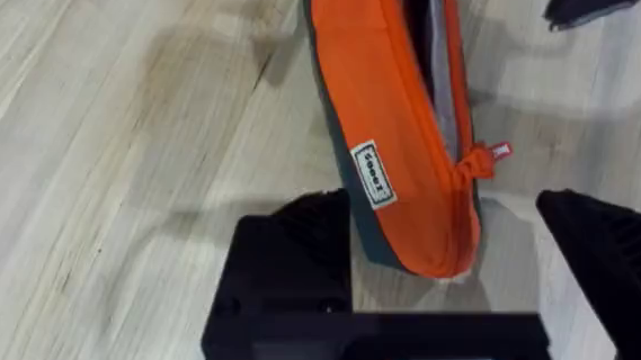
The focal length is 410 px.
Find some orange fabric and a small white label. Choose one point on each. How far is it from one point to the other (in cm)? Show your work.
Orange fabric: pixel (364, 51), depth ≈ 20.5 cm
Small white label: pixel (370, 165), depth ≈ 22.5 cm
Gap in the image plane ≈ 5.7 cm
Depth gap = 22.5 − 20.5 = 2.0 cm
Distance = √(gap in the image plane² + depth gap²) = √(5.7² + 2.0²) = 6.0 cm
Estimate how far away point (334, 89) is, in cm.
23.6
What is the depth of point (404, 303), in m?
0.259
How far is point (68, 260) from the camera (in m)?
0.244
